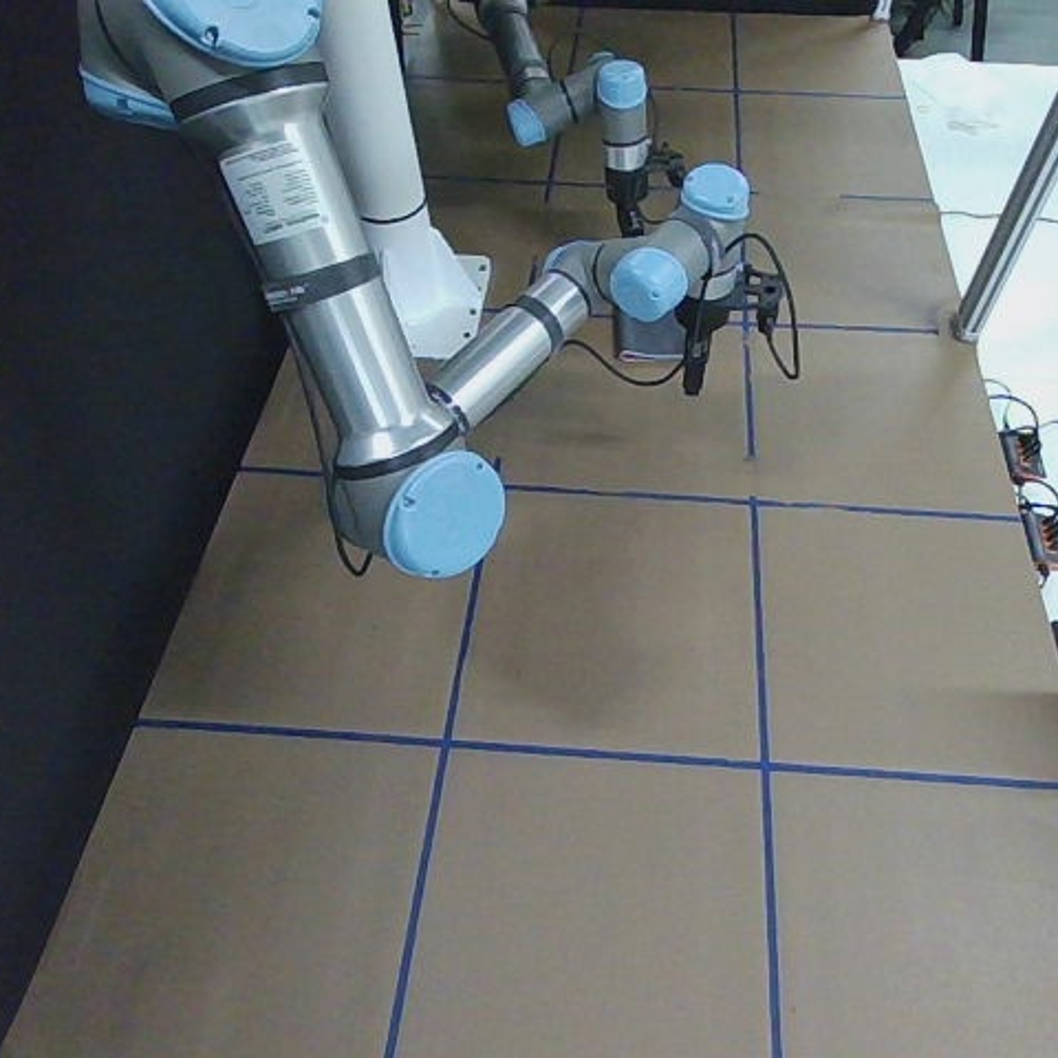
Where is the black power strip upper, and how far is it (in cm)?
(1021, 446), 138.0 cm
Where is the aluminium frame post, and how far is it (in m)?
(1030, 212), 1.215 m
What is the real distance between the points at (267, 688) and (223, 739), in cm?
7.9
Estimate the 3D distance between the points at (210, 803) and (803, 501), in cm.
89.9
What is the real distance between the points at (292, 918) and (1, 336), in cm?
69.8
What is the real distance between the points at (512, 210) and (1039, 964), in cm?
150.1
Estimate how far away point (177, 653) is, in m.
1.095
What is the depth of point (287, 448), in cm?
129.6
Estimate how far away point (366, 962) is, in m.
0.887
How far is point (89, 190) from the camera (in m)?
0.969
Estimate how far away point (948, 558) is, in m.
1.183
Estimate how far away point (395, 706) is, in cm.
105.5
